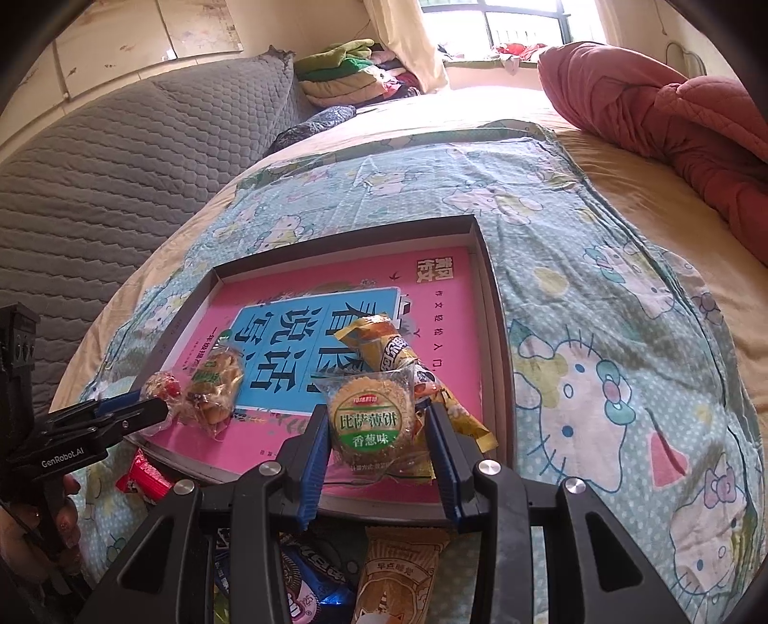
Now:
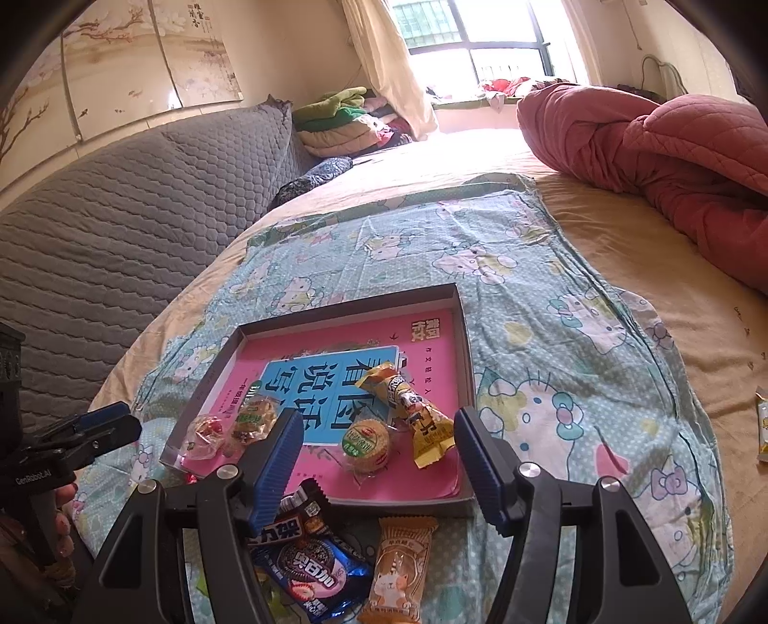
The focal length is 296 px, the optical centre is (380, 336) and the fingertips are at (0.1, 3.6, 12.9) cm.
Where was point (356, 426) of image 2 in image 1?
[340, 393]
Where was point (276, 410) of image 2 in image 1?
[241, 366]
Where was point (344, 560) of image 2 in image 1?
[314, 583]
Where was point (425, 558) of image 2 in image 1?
[428, 590]
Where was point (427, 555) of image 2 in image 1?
[431, 583]
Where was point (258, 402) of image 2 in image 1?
[217, 355]
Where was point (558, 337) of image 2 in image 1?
[600, 292]
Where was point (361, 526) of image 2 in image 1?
[341, 534]
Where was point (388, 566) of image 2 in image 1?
[375, 600]
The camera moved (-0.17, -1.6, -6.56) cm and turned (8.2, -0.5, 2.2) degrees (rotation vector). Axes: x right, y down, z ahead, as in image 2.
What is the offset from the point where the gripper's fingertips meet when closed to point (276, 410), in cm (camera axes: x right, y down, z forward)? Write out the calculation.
Same point in image 1: (241, 366)
Lens distortion: too large to triangulate
Depth by eye ≈ 26.2 cm
Right of the camera ≈ -9.8 cm
Down from the camera ≈ 7.1 cm
Offset = (right, down, depth) - fingertips = (-9.8, 7.1, 26.2) - (0.1, 3.6, 12.9) = (-9.9, 3.5, 13.3) cm
Between the fingers? no
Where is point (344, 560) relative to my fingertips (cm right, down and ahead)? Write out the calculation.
Same point in image 1: (314, 583)
Lens distortion: too large to triangulate
Depth by eye ≈ 14.4 cm
Right of the camera ≈ -2.2 cm
Down from the camera ≈ 14.0 cm
Offset = (right, down, depth) - fingertips = (-2.2, 14.0, 14.4) - (0.1, 3.6, 12.9) = (-2.3, 10.4, 1.5) cm
Between the fingers? no
